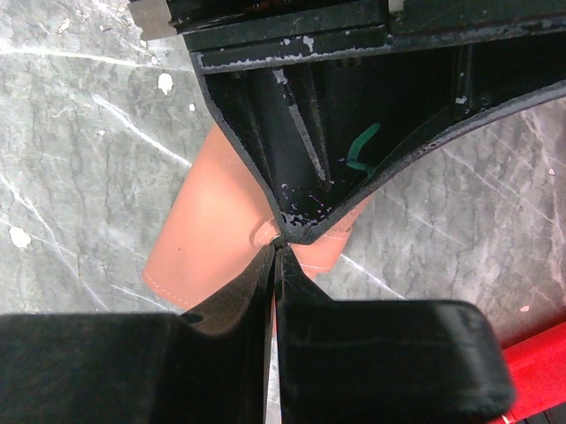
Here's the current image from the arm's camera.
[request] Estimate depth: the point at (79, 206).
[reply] 16.8cm.
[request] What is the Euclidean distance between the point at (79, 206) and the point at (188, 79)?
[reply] 8.2cm.
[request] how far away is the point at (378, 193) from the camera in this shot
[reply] 17.4cm.
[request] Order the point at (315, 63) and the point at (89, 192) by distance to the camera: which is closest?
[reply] The point at (315, 63).
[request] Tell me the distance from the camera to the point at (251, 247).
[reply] 15.2cm.
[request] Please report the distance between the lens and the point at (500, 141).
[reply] 17.0cm.
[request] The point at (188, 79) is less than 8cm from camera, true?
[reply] Nope.
